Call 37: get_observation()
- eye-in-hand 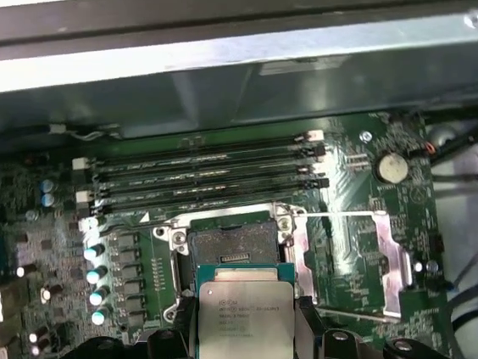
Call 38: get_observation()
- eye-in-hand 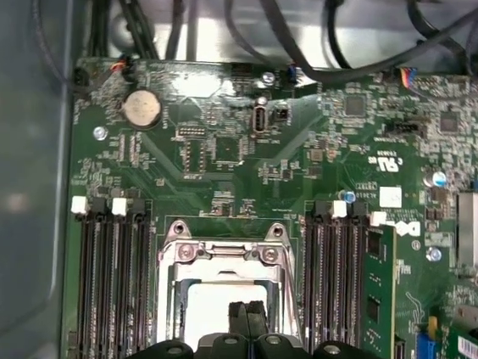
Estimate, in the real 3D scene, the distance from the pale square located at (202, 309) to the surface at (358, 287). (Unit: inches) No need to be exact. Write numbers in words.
three inches

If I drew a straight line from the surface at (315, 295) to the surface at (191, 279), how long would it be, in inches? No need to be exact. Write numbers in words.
three inches

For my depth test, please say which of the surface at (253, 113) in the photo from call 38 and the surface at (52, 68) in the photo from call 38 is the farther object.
the surface at (253, 113) in the photo from call 38

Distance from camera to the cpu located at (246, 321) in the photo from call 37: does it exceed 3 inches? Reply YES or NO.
YES

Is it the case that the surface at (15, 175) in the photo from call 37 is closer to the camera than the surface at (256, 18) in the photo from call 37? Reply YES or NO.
NO

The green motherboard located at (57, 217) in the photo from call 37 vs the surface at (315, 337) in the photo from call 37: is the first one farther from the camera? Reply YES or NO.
YES

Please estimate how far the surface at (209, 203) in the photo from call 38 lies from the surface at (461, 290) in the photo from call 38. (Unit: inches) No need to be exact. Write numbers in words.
six inches

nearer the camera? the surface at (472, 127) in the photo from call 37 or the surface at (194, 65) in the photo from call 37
the surface at (194, 65) in the photo from call 37

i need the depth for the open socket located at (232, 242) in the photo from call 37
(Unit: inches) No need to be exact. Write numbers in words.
nine inches

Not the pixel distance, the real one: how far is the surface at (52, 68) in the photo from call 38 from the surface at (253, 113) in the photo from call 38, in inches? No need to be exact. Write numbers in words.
four inches

